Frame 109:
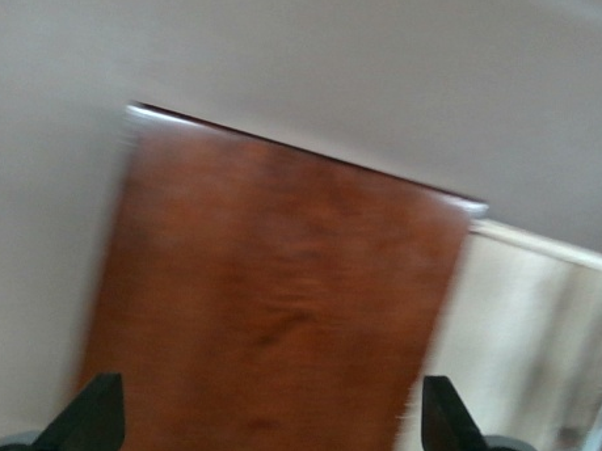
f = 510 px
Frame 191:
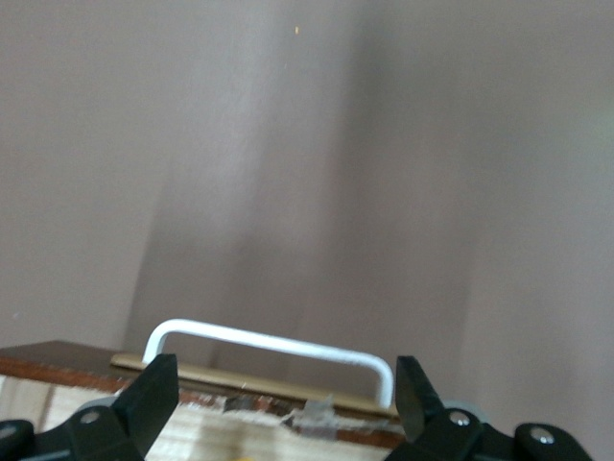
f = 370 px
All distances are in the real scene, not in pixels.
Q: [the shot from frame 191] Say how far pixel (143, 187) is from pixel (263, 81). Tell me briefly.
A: Around 18 cm.
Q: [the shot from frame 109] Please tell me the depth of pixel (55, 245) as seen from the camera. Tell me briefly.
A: That's 59 cm.
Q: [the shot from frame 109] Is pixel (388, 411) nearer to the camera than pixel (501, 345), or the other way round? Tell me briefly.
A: Pixel (388, 411), by the look of it.
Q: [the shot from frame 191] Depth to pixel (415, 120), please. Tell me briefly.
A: About 43 cm from the camera.
